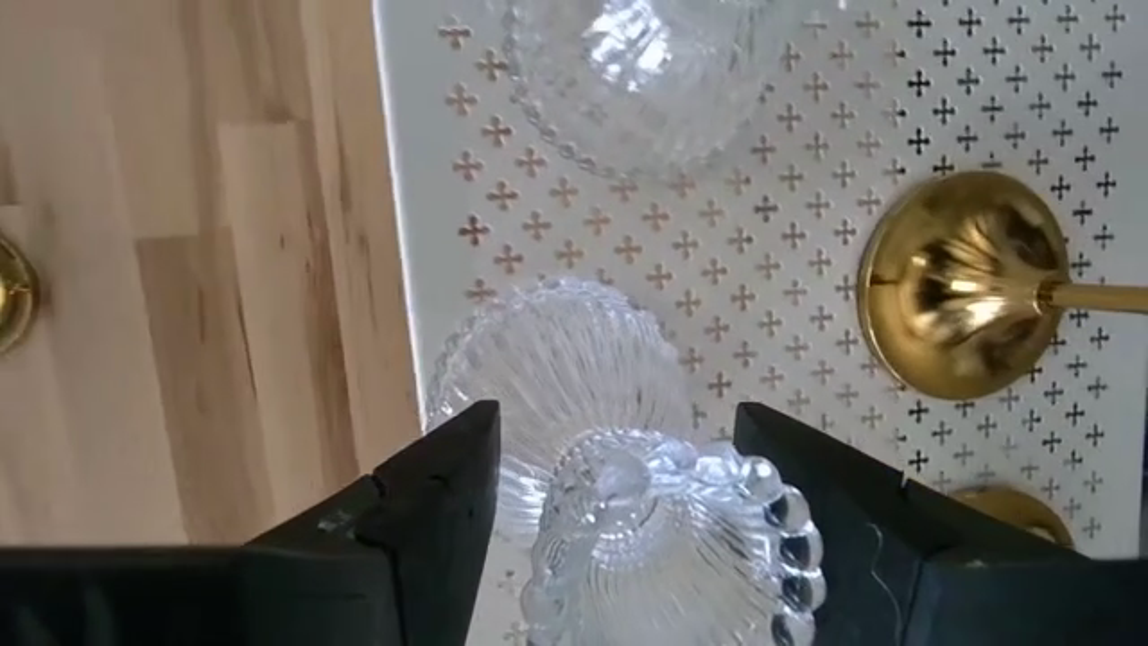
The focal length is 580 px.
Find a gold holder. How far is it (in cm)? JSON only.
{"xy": [965, 289], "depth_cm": 15.6}
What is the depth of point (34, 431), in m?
0.278
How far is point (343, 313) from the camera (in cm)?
29.6
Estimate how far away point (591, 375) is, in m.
0.153
